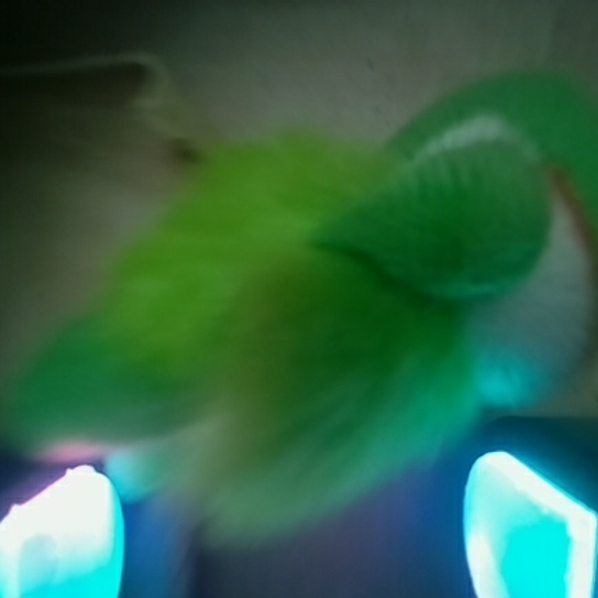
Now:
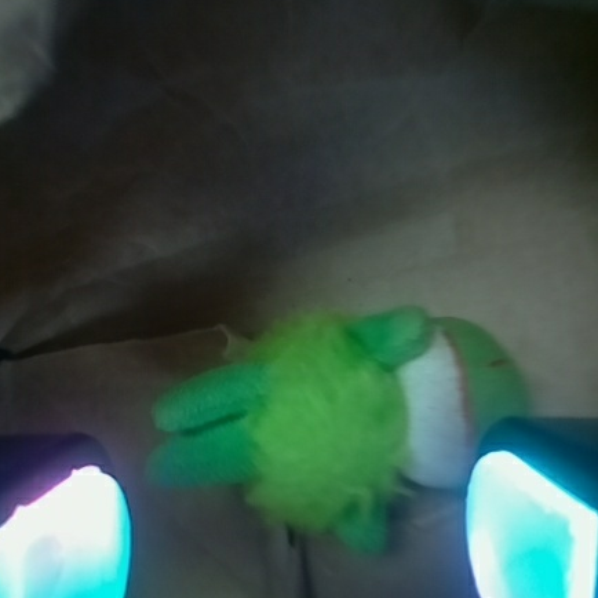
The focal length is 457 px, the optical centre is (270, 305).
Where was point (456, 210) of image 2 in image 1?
[560, 1]
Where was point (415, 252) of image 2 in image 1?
[485, 48]
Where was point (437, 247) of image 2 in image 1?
[520, 49]
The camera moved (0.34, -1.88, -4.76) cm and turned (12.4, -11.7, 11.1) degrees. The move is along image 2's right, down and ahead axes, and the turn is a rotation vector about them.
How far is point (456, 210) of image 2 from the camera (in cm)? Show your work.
Match in image 1: (560, 1)
Lens distortion: too large to triangulate
Estimated depth: about 11.3 cm
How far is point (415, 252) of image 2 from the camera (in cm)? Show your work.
Match in image 1: (485, 48)
Lens distortion: too large to triangulate
Estimated depth: about 11.5 cm
